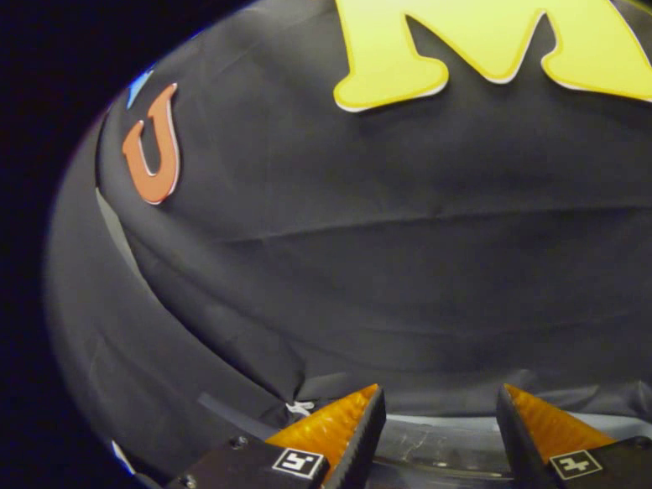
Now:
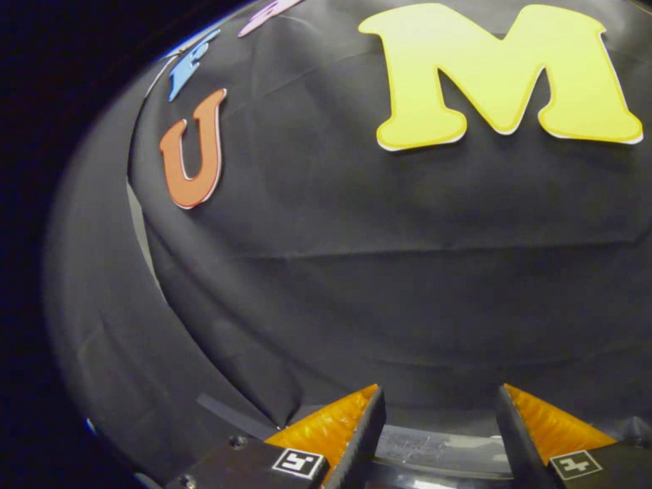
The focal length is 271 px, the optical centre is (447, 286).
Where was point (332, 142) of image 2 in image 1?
[288, 110]
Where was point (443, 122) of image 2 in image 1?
[417, 72]
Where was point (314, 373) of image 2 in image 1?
[314, 347]
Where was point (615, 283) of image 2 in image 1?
[629, 252]
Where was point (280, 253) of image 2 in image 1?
[255, 236]
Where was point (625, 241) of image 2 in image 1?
[643, 207]
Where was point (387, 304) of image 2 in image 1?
[376, 278]
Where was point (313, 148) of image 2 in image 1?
[268, 120]
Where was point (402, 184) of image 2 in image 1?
[374, 147]
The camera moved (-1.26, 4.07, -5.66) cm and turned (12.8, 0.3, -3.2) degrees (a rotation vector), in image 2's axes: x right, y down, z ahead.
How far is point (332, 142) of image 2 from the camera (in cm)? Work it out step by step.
Same point in image 1: (288, 110)
Lens distortion: too large to triangulate
Depth ≈ 31.3 cm
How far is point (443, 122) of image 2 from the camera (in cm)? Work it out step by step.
Same point in image 1: (417, 72)
Lens distortion: too large to triangulate
Depth ≈ 28.1 cm
